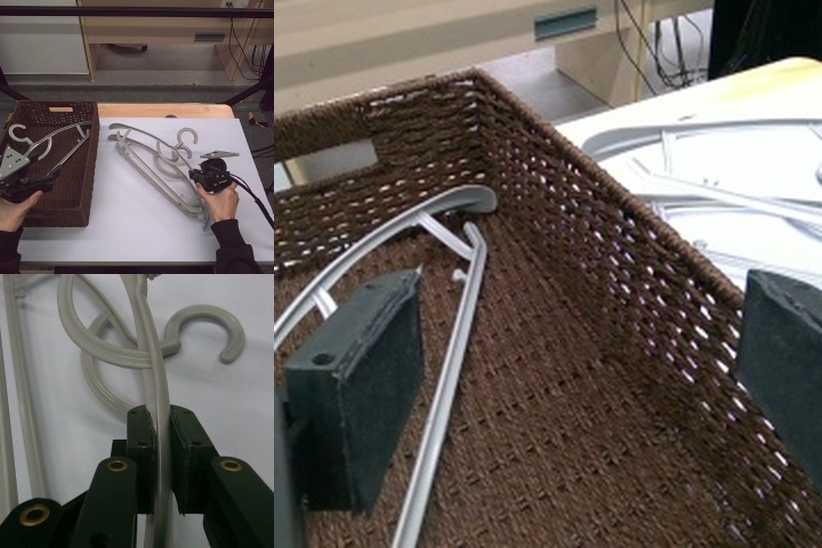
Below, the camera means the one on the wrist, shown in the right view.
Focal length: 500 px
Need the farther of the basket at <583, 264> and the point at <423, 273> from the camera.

The point at <423, 273>.

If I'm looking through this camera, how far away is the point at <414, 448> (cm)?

26.2 cm.

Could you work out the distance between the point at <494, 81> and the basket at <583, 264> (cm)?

13.9 cm.

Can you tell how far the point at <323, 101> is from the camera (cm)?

130.3 cm.

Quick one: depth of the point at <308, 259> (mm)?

367 mm.

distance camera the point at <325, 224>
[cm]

36.0 cm.

